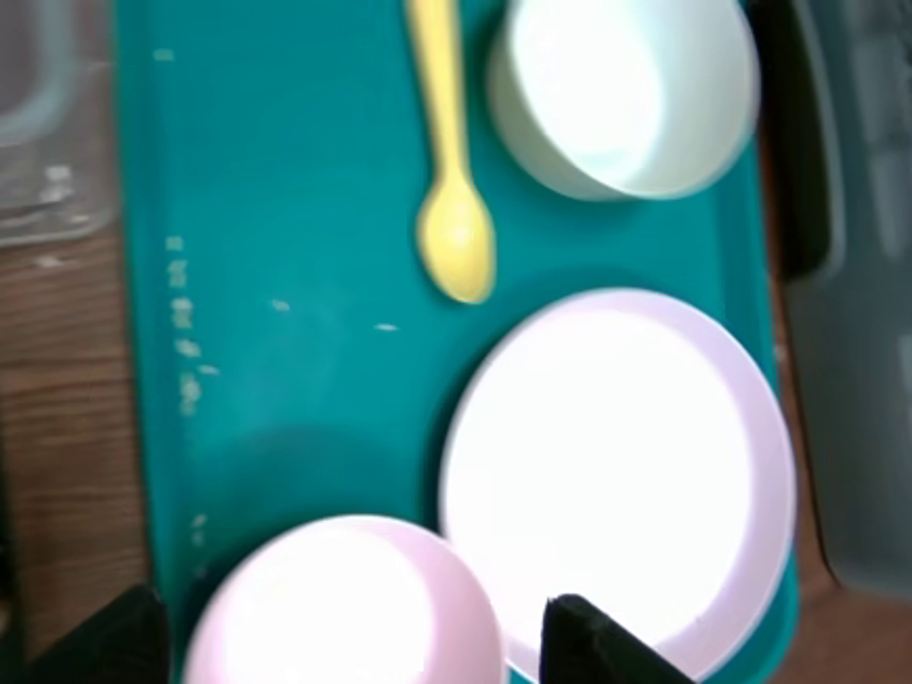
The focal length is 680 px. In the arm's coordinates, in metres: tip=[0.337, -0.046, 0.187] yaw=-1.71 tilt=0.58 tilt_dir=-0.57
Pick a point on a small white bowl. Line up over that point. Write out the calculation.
Small white bowl: pixel (344, 664)
Spot straight below the gripper: (231, 489)
Offset right in the picture ≈ 0.047 m
Offset up in the picture ≈ -0.070 m
Picture right, in the arm's axes = (cos(yaw), sin(yaw)) = (cos(-1.71), sin(-1.71)) = (-0.139, -0.990)
Picture up, in the arm's axes = (-sin(yaw), cos(yaw)) = (0.990, -0.139)
Move = offset right × picture right + offset up × picture up = 0.047 × (-0.139, -0.990) + (-0.070) × (0.990, -0.139) = (-0.076, -0.037) m
Goal = tip + move = (0.337, -0.046) + (-0.076, -0.037) = (0.261, -0.083) m
Length of the move = √((-0.076)² + (-0.037)²) = 0.085 m
Lined up already (within 0.02 m)? 0.085 ≥ 0.02, so no
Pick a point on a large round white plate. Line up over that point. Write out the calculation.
Large round white plate: pixel (619, 468)
Spot straight below the gripper: (231, 489)
Offset right in the picture ≈ 0.184 m
Offset up in the picture ≈ 0.008 m
Picture right, in the arm's axes = (cos(yaw), sin(yaw)) = (cos(-1.71), sin(-1.71)) = (-0.139, -0.990)
Picture up, in the arm's axes = (-sin(yaw), cos(yaw)) = (0.990, -0.139)
Move = offset right × picture right + offset up × picture up = 0.184 × (-0.139, -0.990) + 0.008 × (0.990, -0.139) = (-0.018, -0.183) m
Goal = tip + move = (0.337, -0.046) + (-0.018, -0.183) = (0.319, -0.229) m
Length of the move = √((-0.018)² + (-0.183)²) = 0.184 m
Lined up already (within 0.02 m)? 0.184 ≥ 0.02, so no
